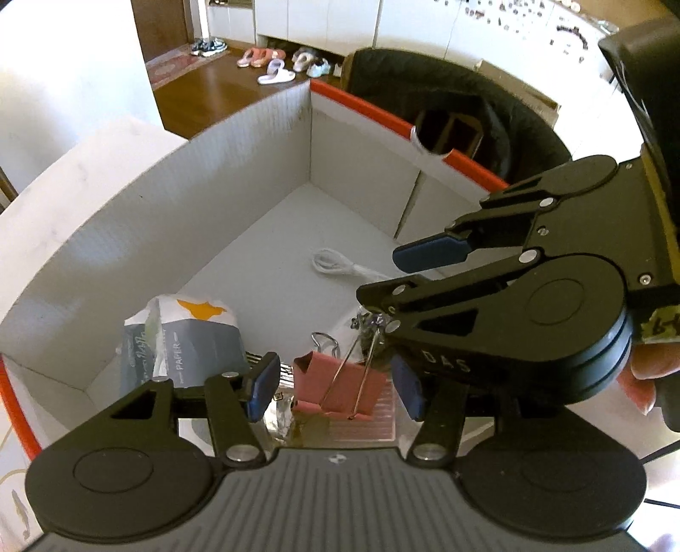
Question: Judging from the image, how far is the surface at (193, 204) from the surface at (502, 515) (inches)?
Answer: Estimated: 8.5 inches.

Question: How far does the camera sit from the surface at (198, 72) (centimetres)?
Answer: Around 177.5 centimetres.

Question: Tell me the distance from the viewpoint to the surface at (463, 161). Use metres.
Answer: Roughly 0.171 metres.

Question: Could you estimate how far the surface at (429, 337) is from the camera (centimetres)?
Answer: 9.3 centimetres or so.

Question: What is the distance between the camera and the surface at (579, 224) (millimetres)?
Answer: Somewhere near 84 millimetres.

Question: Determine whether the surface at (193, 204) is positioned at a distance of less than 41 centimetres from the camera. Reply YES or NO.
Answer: YES.

